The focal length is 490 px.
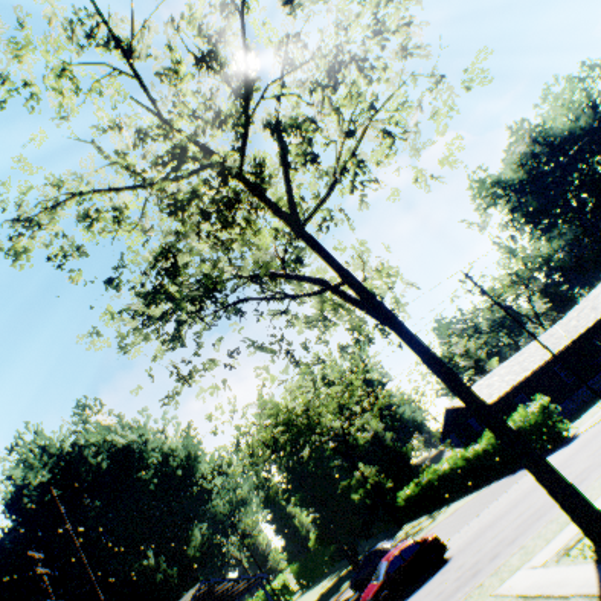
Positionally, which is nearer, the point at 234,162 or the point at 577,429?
the point at 234,162

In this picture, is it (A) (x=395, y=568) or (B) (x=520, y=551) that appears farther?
(A) (x=395, y=568)

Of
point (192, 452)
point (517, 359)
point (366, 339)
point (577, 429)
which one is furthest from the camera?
point (192, 452)

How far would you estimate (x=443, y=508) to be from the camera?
45.9 m

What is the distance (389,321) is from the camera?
15447 mm

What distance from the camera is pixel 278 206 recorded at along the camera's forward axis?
50.2 feet

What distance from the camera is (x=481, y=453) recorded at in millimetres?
39965

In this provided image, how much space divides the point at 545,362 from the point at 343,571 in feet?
115

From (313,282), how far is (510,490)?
19.7m

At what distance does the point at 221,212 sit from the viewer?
15.3m

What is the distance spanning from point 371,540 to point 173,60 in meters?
77.6

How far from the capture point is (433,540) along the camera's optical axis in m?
24.0

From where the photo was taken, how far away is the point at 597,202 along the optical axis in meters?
86.3

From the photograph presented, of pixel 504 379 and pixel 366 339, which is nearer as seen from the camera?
pixel 366 339

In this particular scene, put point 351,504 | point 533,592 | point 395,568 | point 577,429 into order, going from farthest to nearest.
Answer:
point 351,504 > point 577,429 > point 395,568 > point 533,592

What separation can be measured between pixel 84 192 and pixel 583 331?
43.0 metres

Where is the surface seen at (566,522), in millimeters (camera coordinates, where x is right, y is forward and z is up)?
(8026, 15900, -6861)

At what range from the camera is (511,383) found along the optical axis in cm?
4359

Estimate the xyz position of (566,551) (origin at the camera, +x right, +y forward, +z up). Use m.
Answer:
(6.97, 13.78, -6.73)

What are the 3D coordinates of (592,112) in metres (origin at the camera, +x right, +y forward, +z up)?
(42.02, 78.89, 27.44)

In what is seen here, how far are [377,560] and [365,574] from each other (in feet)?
4.40

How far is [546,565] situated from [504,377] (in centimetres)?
3488

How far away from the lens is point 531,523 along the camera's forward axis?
62.9 ft
